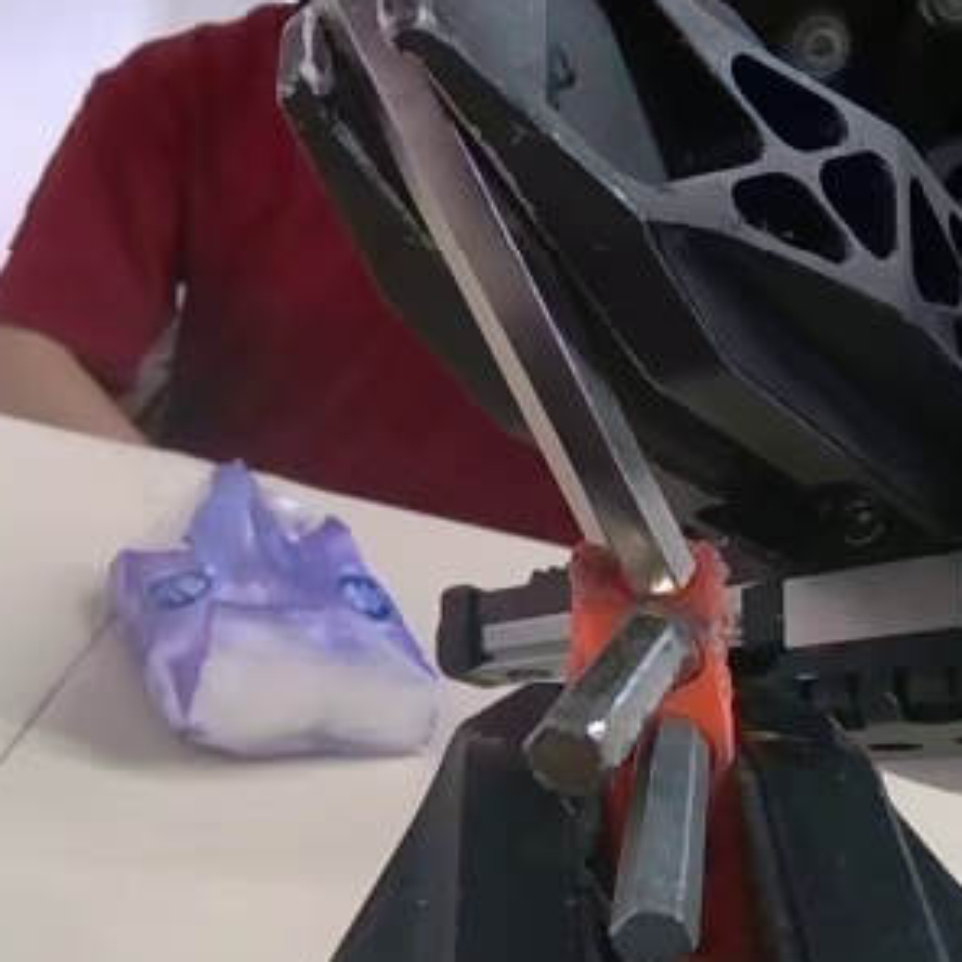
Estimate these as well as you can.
- Along the camera axes (x forward, y left, z up), how far is the purple packet from the camera in each direction? Give signed values in cm.
= (42.5, 7.8, -0.9)
